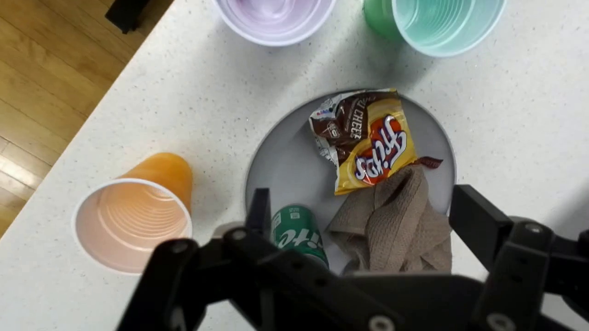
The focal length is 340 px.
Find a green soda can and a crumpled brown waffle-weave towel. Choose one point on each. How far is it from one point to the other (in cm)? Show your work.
Green soda can: at (299, 232), depth ≈ 35.0 cm
Crumpled brown waffle-weave towel: at (400, 225), depth ≈ 36.3 cm
Offset across the image ≈ 10.8 cm
Depth offset = 36.3 − 35.0 = 1.3 cm
Total distance = √(offset across the image² + depth offset²) = √(10.8² + 1.3²) = 10.9 cm
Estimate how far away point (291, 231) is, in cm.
35.4
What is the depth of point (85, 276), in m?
0.415
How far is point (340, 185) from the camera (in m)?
0.361
